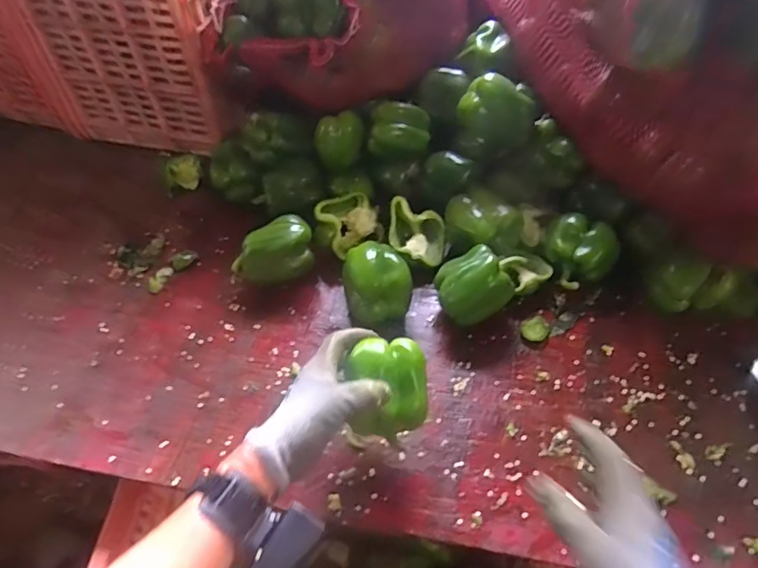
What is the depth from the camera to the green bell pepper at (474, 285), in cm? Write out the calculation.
Edges: (442, 311), (507, 273)
True size across the line of sight: about 8.9 cm
Size in the image = sqrt((507 - 442)^2 + (311 - 273)^2) = 75 px
Focal length: about 530 px
Depth = focal length * true size / size in the image = 530 * 8.9 / 75 = 62.9 cm
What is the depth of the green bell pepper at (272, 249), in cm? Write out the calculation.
Edges: (233, 262), (314, 262)
True size across the line of sight: about 10.2 cm
Size in the image = 314 - 233 = 81 px
Depth = focal length * true size / size in the image = 530 * 10.2 / 81 = 66.7 cm
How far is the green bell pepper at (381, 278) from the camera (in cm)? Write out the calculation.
Edges: (374, 241), (374, 327)
True size across the line of sight: about 10.1 cm
Size in the image = 327 - 241 = 86 px
Depth = focal length * true size / size in the image = 530 * 10.1 / 86 = 62.2 cm
